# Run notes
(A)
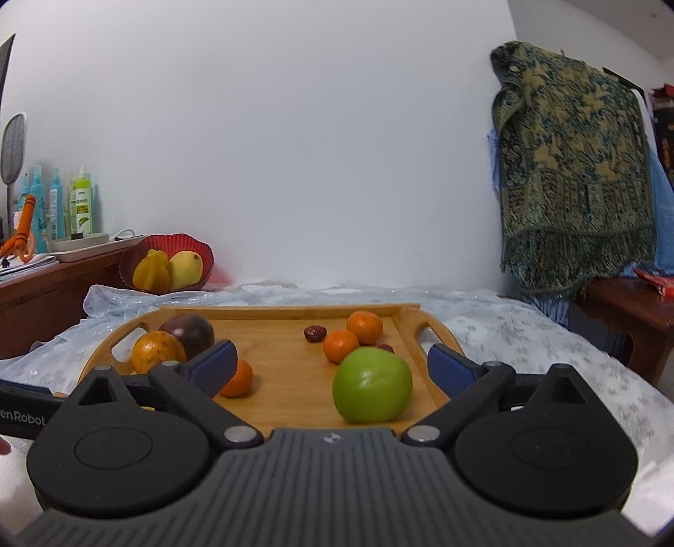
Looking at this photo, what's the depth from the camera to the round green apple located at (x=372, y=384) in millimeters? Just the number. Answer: 198
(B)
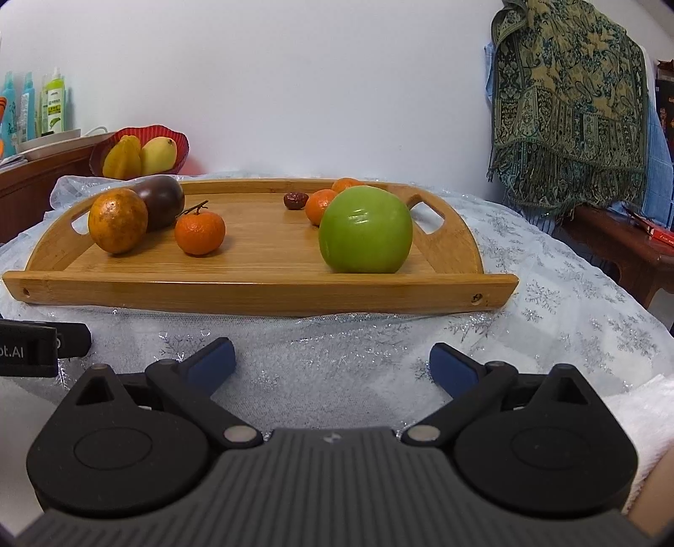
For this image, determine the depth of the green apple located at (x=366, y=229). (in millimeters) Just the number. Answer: 173
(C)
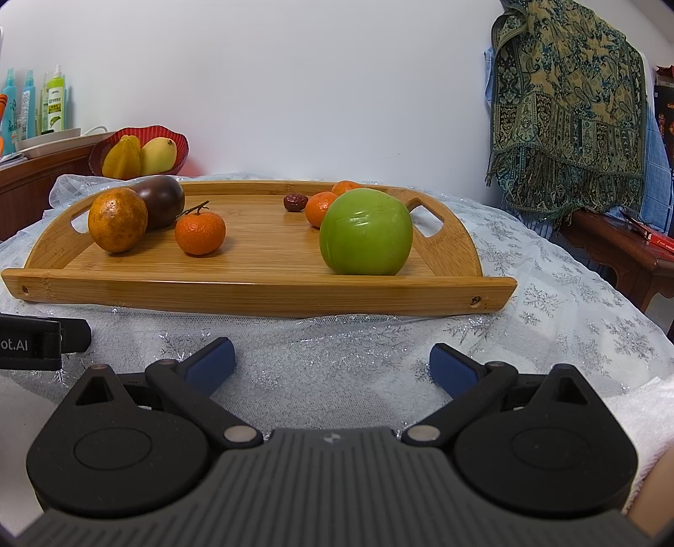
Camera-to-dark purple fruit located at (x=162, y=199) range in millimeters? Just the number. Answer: 250
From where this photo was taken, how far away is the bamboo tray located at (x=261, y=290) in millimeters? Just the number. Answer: 165
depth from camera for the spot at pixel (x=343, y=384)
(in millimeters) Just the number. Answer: 143
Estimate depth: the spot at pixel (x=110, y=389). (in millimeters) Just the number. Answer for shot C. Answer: 63
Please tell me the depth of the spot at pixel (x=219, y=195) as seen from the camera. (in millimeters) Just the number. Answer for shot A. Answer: 739
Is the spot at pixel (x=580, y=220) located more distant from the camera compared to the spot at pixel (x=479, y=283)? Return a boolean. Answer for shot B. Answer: true
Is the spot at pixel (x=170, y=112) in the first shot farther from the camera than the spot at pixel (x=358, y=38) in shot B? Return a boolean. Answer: true
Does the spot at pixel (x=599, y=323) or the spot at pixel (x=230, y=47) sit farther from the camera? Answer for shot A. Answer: spot at pixel (x=230, y=47)
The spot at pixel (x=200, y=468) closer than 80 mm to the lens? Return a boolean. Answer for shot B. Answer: true
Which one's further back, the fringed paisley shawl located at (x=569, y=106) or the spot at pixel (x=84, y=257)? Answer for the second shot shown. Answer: fringed paisley shawl located at (x=569, y=106)
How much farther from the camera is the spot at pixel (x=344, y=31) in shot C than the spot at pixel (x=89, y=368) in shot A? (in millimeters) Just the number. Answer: 343
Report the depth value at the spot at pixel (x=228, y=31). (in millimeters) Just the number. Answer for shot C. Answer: 545
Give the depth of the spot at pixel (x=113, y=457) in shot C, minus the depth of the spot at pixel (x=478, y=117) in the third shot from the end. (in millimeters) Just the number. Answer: -639
